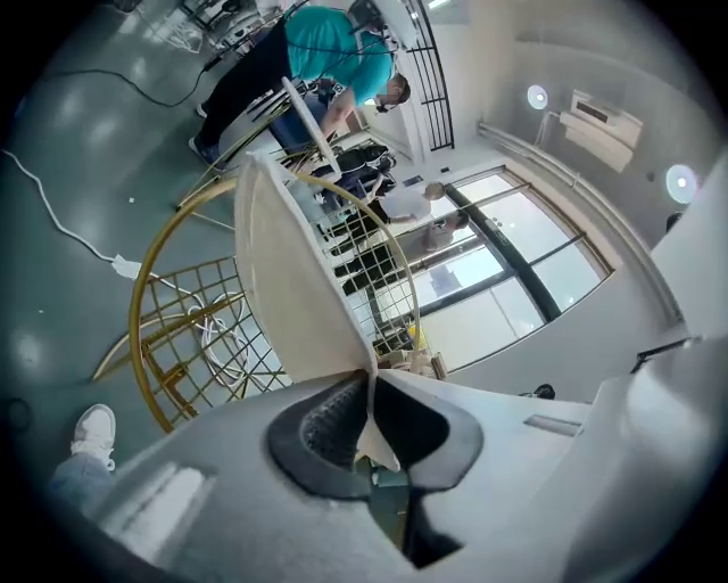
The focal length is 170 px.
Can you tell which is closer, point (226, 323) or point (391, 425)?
point (391, 425)

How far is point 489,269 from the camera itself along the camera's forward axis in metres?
2.453

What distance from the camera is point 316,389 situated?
75mm

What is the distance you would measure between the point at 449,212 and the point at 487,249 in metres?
1.179

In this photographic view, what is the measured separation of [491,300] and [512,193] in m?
2.717

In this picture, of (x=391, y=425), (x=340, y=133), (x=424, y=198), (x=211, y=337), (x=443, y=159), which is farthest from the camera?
(x=340, y=133)

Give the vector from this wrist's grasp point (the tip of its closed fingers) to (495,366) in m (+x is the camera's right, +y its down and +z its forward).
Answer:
(1.525, 0.875, 1.538)

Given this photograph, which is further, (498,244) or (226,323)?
(498,244)

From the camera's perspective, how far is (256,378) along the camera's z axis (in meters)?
0.612

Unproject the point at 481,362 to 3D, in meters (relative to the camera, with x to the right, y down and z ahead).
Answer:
(1.389, 0.899, 1.737)

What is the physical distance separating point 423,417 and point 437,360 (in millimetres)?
1928

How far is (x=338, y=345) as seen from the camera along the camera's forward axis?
0.315ft

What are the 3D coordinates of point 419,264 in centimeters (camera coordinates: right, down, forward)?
(94.0, -40.4, 293.0)

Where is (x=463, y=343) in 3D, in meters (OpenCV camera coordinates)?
(1.354, 0.771, 2.134)

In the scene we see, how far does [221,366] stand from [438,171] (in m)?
4.781

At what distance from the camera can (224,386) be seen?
18.69 inches

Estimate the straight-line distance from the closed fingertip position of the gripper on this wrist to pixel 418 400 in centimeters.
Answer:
4.5

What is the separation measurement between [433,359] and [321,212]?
2.538m

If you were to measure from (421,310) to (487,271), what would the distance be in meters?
1.287

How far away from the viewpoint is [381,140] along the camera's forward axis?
5190mm

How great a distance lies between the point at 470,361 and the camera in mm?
1989

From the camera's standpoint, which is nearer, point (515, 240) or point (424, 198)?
point (424, 198)

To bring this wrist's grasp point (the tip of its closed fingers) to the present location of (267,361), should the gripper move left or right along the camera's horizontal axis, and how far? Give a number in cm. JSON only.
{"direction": "left", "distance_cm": 47.1}

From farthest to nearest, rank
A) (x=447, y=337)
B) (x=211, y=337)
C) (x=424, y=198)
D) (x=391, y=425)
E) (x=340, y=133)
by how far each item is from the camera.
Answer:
1. (x=340, y=133)
2. (x=447, y=337)
3. (x=424, y=198)
4. (x=211, y=337)
5. (x=391, y=425)

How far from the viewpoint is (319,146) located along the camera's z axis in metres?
0.476

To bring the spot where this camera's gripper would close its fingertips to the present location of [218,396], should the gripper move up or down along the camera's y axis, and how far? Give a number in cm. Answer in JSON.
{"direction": "down", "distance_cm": 33.2}

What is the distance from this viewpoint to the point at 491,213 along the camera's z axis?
283.0cm
